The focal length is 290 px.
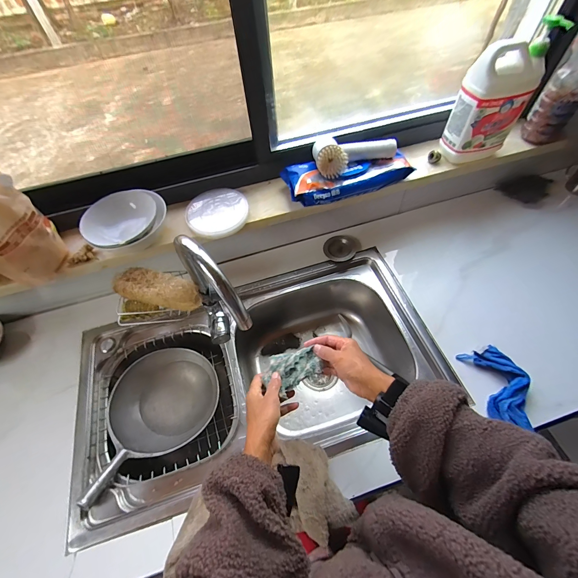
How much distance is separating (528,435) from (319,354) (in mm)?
291

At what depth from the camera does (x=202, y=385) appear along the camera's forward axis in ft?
2.413

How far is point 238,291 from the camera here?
0.765 metres

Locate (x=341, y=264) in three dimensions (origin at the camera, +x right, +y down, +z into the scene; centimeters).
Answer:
(14.4, -6.7, 80.2)

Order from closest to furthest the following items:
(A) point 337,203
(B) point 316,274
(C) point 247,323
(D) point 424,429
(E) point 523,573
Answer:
(E) point 523,573 → (D) point 424,429 → (C) point 247,323 → (A) point 337,203 → (B) point 316,274

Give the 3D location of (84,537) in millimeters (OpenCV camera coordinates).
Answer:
(-354, 431, 508)

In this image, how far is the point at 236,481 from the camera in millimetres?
344

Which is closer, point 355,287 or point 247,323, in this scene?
point 247,323

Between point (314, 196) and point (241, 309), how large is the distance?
1.191 ft

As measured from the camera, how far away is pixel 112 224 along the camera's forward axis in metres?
0.637

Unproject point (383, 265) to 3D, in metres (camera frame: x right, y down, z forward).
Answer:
(0.252, -0.062, 0.779)

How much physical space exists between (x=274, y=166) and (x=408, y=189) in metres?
0.365

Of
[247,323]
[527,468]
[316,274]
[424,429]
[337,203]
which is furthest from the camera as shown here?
[316,274]

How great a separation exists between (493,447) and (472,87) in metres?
0.697

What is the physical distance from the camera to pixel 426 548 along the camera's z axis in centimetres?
26.9

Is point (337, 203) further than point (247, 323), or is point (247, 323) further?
point (337, 203)

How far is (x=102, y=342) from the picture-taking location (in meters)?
0.709

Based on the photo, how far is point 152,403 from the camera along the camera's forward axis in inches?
27.63

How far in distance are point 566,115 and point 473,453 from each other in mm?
847

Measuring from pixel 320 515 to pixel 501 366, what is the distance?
45.3 centimetres

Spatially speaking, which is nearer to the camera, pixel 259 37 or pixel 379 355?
pixel 259 37

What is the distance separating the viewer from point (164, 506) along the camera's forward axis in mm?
534

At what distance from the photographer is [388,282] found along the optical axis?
76.1 centimetres
